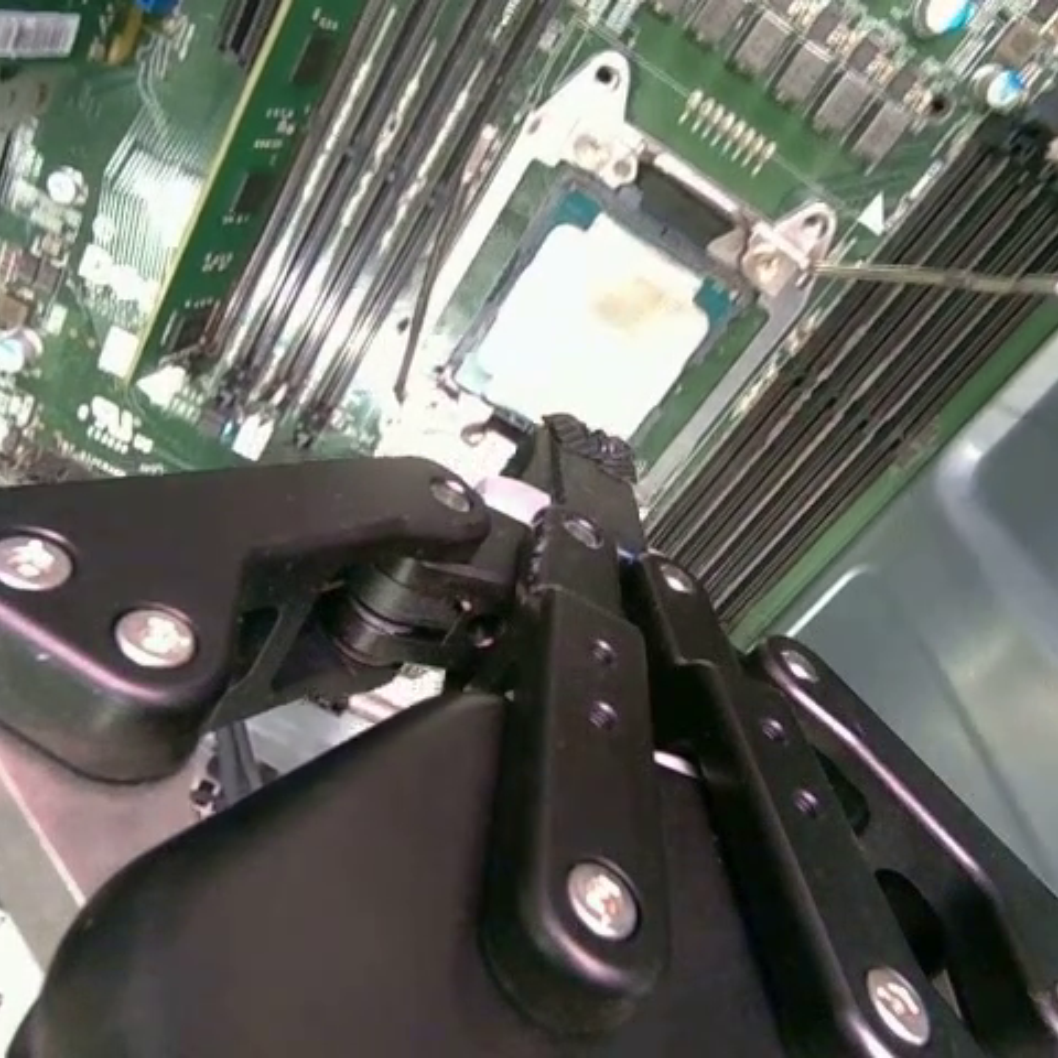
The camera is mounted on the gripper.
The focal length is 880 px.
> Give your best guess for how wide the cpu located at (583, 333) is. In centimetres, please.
The cpu located at (583, 333): about 4.3 cm.
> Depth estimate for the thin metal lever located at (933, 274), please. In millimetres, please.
194 mm from the camera.
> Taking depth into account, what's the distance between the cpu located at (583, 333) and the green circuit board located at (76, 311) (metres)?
Straight line: 0.125 m.
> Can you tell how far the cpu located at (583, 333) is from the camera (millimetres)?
Close to 201 mm.
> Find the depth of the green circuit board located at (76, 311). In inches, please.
Depth: 8.5 in.
